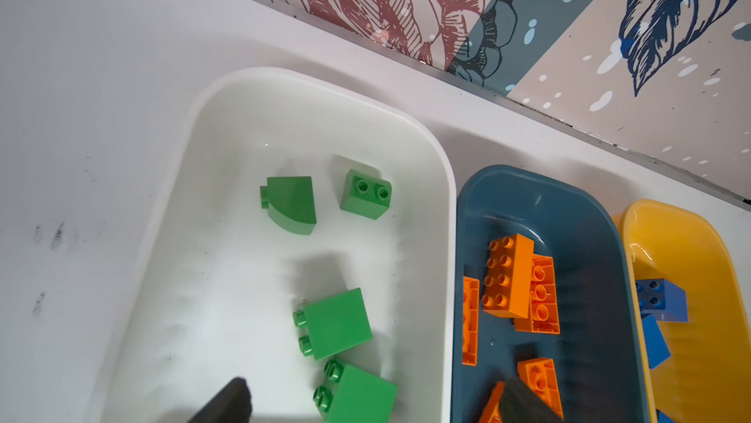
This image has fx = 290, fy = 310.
If you pull the white tub seen at <231, 271> toward the centre of the photo, on which side of it are you, right or left? right
Is this statement false or true: the orange brick seen at <506, 298> is not to the right of the blue brick seen at <662, 298>? true
With the camera looking straight north, which compass direction, west or east, leads from the blue brick seen at <662, 298> toward the orange brick seen at <506, 298>? west
